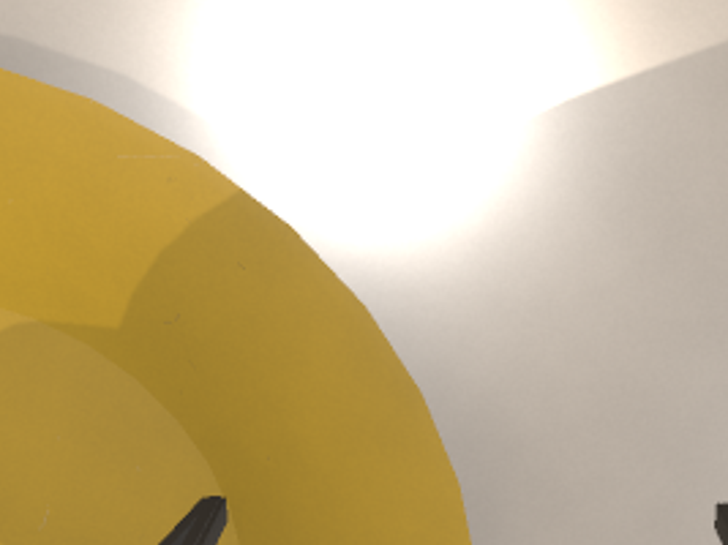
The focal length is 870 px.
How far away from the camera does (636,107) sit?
0.14 metres

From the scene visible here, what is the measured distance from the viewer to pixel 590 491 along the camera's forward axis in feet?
0.53

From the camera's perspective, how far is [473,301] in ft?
0.50

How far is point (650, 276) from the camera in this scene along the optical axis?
0.485ft

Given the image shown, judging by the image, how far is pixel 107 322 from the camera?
0.498 ft

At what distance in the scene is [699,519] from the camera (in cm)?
16.2

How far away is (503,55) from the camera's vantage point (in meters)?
0.14

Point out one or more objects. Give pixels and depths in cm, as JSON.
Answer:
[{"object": "plate", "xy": [77, 404], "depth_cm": 16.0}]
